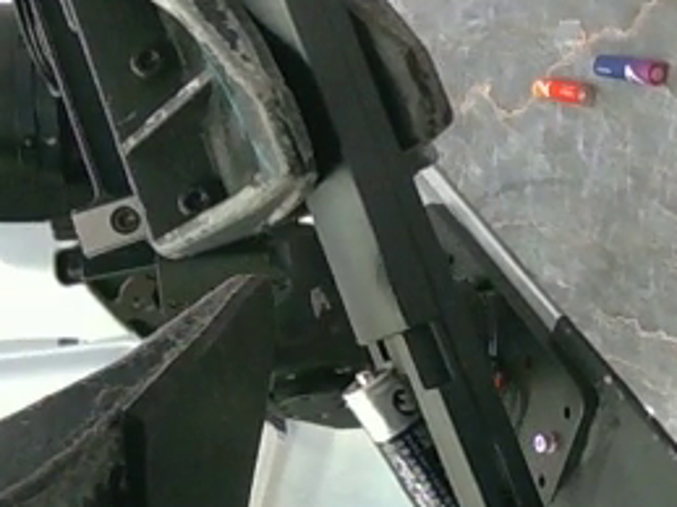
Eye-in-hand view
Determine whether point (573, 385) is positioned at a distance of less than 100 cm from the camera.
yes
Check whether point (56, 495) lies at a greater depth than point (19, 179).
no
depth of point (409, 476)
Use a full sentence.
Point (409, 476) has a depth from the camera of 16.6 cm.
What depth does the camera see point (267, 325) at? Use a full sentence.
Point (267, 325) has a depth from the camera of 15.1 cm.
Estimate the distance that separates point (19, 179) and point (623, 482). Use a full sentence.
The vector from point (19, 179) to point (623, 482) has a length of 27.8 cm.
